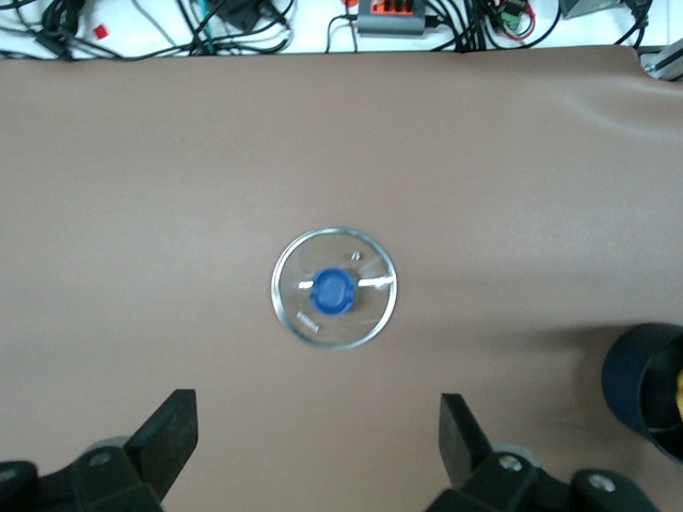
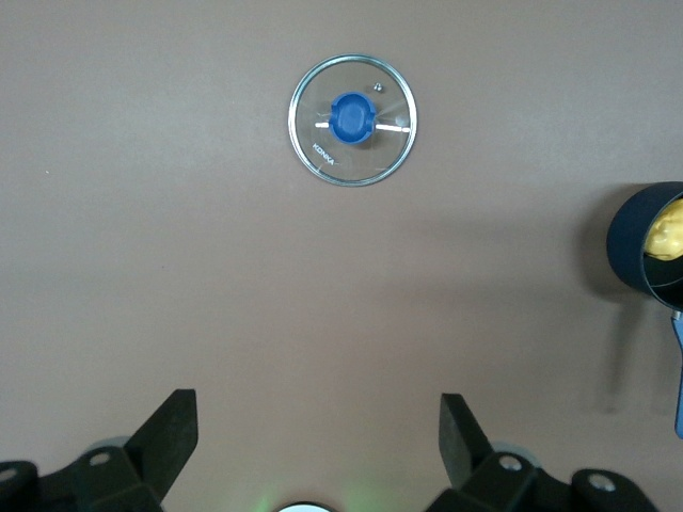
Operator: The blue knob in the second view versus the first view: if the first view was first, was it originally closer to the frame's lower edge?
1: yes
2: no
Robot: 1
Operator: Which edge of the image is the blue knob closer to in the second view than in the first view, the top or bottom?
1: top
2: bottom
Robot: 1
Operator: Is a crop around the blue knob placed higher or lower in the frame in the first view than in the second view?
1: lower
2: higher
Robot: 1
